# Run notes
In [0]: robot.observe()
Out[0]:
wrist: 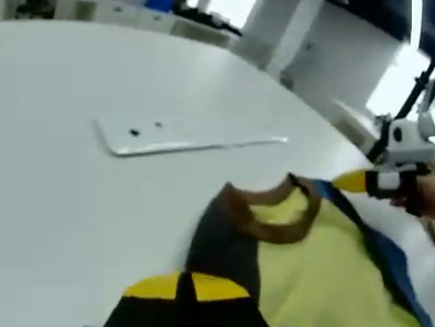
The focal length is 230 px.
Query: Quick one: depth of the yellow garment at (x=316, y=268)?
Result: 17.4 cm
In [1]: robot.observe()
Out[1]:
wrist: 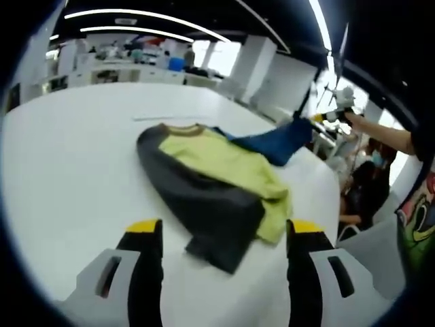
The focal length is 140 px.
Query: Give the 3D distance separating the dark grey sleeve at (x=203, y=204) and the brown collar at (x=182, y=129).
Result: 26.2 cm
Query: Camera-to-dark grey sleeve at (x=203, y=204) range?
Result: 17.5 cm
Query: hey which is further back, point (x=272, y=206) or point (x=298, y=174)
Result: Point (x=298, y=174)
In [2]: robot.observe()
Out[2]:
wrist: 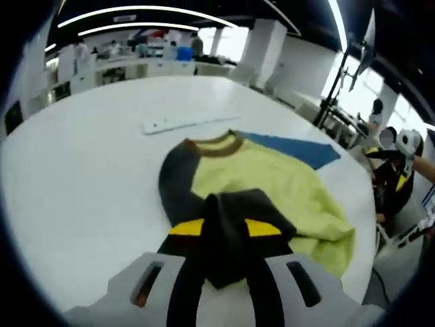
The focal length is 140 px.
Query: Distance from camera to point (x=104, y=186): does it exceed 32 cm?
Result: No
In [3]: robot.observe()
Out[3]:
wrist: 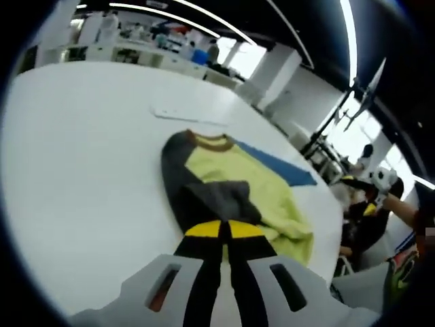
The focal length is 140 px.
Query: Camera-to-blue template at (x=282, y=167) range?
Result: 46.8 cm
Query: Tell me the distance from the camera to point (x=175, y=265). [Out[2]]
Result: 5.4 cm
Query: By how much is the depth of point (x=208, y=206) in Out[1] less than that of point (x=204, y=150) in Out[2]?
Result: 8.9 cm
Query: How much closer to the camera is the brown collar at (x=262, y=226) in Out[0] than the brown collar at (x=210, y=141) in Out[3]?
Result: 16.9 cm
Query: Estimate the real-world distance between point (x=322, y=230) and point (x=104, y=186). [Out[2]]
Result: 32.3 cm
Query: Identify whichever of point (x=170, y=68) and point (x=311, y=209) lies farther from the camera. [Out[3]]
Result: Point (x=170, y=68)
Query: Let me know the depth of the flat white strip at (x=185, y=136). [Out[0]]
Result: 24.6 cm
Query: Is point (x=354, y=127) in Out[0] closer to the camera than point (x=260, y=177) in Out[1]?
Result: No
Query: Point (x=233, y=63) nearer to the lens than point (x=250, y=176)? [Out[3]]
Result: No
